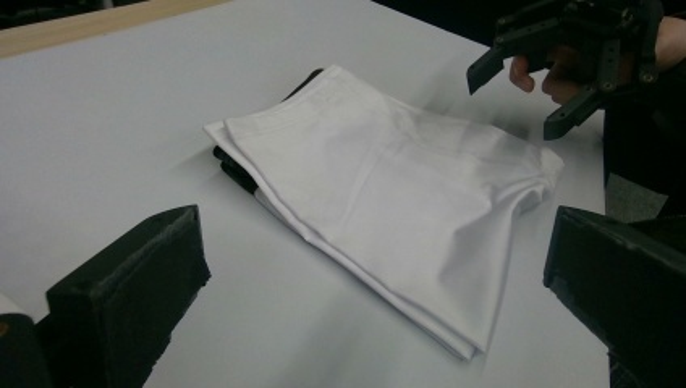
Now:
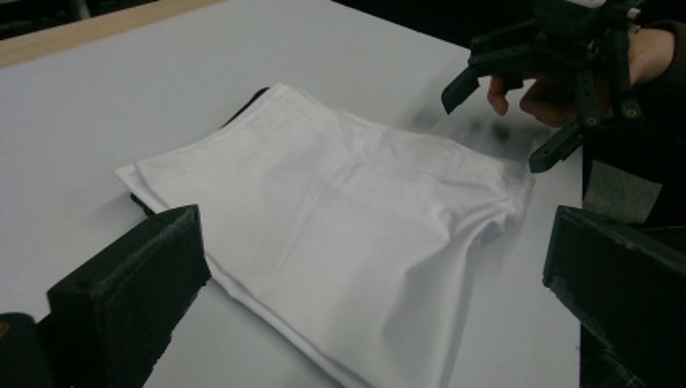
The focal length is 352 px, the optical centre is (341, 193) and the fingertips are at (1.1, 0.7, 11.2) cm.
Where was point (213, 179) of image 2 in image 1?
[283, 142]
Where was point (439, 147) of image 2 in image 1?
[477, 130]
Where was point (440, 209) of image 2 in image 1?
[482, 182]
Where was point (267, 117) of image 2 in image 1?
[326, 93]
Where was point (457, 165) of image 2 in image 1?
[494, 146]
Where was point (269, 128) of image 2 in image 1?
[327, 103]
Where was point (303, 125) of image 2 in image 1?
[356, 103]
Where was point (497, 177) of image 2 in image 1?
[531, 156]
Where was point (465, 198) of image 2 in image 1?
[503, 173]
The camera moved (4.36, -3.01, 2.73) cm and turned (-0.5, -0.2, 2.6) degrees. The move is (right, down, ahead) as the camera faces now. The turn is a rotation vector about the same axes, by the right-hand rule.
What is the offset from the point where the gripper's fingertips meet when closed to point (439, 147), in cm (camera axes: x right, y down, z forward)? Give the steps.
Same point in image 1: (477, 130)
Lens distortion: small
Corrected for the turn = (477, 130) rotated by (0.5, 0.2, -2.6) degrees = (476, 121)
Parallax in x = 476 - 439 = 37 px
Pixels from centre = 476 - 341 = 135 px
Depth = (focal length * move right - pixels from centre * move ahead) / parallax = (352 * 4.36 - 135 * 2.73) / 37 = (1534.72 - 368.55) / 37 = 1166.17 / 37 = 31.5 cm
Right of the camera = (x - centre x) * depth / focal length = (439 - 341) * 31.5 / 352 = 8.8 cm
Down from the camera = (y - centre y) * depth / focal length = (147 - 193) * 31.5 / 352 = -4.1 cm
From the fingertips = (right, down, depth) - fingertips = (8.8, -4.1, 31.5) - (1.1, 0.7, 11.2) = (7.7, -4.8, 20.3) cm
Between the fingers? no
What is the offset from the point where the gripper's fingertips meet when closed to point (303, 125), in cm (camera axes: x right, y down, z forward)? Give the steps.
Same point in image 1: (356, 103)
Lens distortion: small
Corrected for the turn = (356, 103) rotated by (0.5, 0.2, -2.6) degrees = (353, 99)
Parallax in x = 353 - 303 = 50 px
Pixels from centre = 353 - 341 = 12 px
Depth = (focal length * move right - pixels from centre * move ahead) / parallax = (352 * 4.36 - 12 * 2.73) / 50 = (1534.72 - 32.76) / 50 = 1501.96 / 50 = 30.0 cm
Right of the camera = (x - centre x) * depth / focal length = (303 - 341) * 30.0 / 352 = -3.2 cm
Down from the camera = (y - centre y) * depth / focal length = (125 - 193) * 30.0 / 352 = -5.8 cm
From the fingertips = (right, down, depth) - fingertips = (-3.2, -5.8, 30.0) - (1.1, 0.7, 11.2) = (-4.3, -6.5, 18.8) cm
Between the fingers? no
